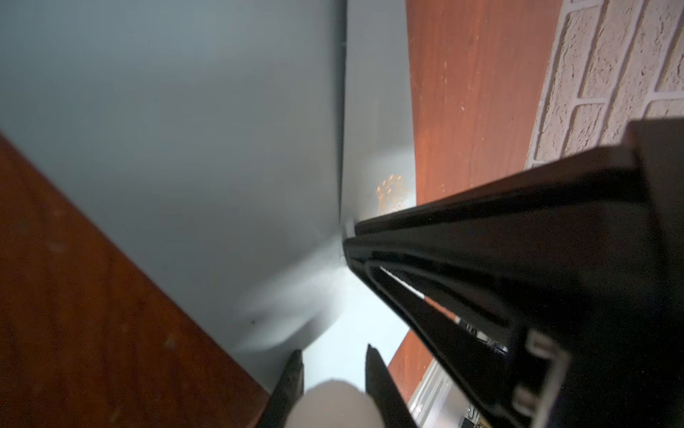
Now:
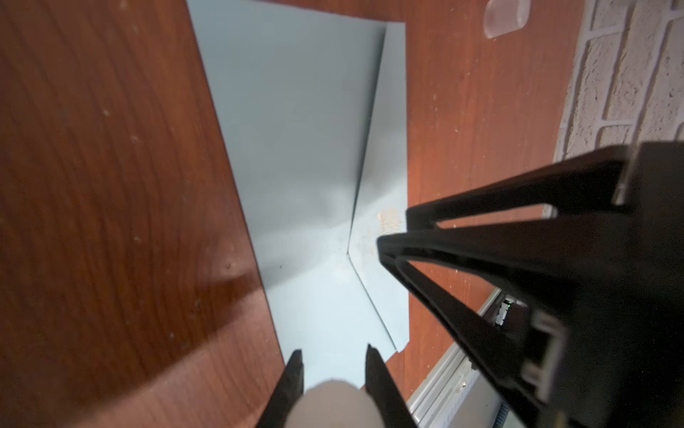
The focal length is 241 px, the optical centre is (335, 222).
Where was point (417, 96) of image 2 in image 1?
[428, 62]
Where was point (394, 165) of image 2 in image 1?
[402, 153]
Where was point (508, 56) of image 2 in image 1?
[511, 21]
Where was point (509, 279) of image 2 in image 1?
on the gripper
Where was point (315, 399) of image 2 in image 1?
on the gripper
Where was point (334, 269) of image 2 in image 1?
[333, 296]
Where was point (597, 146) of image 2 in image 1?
[572, 124]
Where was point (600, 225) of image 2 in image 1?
on the gripper
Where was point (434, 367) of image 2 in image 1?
[429, 365]
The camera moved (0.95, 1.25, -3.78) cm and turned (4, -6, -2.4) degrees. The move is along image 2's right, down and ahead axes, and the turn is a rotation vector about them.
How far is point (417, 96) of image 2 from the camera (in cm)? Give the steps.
In image 1: (428, 62)
Lens distortion: small, but non-square pixels can throw off triangulation
Depth ≈ 16.2 cm
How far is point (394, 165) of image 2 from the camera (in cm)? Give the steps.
In image 1: (402, 153)
Lens distortion: small
Without the rotation = (402, 153) rotated by (-4, 6, 2.4) degrees = (431, 172)
Parallax in x = 431 - 394 = 37 px
Pixels from centre = 431 - 335 = 96 px
Depth = (focal length × move right - pixels from centre × move ahead) / parallax = (241 × 0.95 - 96 × (-3.78)) / 37 = (228.95 - (-362.88)) / 37 = 591.83 / 37 = 16.0 cm
